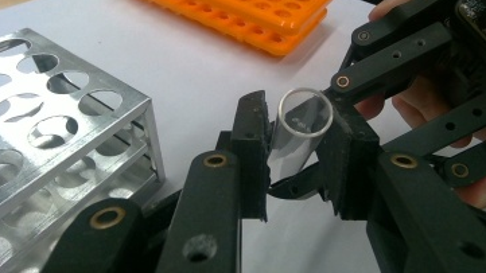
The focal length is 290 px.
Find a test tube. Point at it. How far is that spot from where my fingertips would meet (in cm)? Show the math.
Where the fingertips would meet: at (286, 117), depth ≈ 11.2 cm
Test tube: at (302, 141), depth ≈ 8.8 cm
Forward = object depth - fingertip depth = 8.8 - 11.2 = -2.4 cm
Right of the fingertips ≈ 0.3 cm
Down from the fingertips ≈ 0.7 cm
Total distance = √(forward² + right² + down²) = √((-2.4)² + 0.3² + 0.7²) = 2.5 cm
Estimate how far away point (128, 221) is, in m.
0.057
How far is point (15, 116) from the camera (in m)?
0.128
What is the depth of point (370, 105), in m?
0.138
